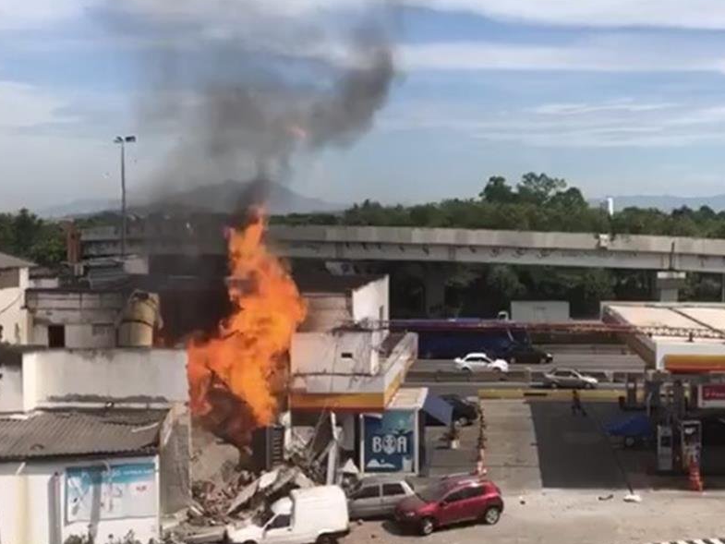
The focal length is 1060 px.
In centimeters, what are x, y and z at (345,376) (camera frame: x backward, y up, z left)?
(-3667, -361, 57)

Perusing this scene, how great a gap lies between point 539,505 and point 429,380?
2702cm

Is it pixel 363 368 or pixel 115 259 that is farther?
pixel 115 259

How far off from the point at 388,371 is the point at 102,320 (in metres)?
10.7

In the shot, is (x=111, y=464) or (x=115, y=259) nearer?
(x=111, y=464)

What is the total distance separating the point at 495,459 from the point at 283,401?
8743 millimetres

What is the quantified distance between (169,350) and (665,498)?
16.6 m

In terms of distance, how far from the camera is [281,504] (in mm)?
29676

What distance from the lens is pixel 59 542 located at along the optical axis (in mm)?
27217

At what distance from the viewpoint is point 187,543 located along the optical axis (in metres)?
28.9

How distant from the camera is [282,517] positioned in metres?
29.2

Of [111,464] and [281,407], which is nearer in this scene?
[111,464]

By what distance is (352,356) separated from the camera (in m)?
37.0

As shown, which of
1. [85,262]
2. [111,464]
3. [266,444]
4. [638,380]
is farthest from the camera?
[85,262]

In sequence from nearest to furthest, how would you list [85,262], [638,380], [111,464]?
[111,464], [638,380], [85,262]

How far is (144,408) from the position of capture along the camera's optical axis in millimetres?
31647

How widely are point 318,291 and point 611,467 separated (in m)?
12.7

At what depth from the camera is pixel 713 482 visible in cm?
3601

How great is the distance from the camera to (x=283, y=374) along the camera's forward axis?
36.9 metres

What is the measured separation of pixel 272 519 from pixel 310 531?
3.59ft

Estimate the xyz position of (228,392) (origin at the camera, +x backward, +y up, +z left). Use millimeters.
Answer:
(-35708, -4038, 4500)

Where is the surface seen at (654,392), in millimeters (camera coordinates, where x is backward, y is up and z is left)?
(-45656, -5214, -12670)

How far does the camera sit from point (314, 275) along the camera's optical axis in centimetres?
4979
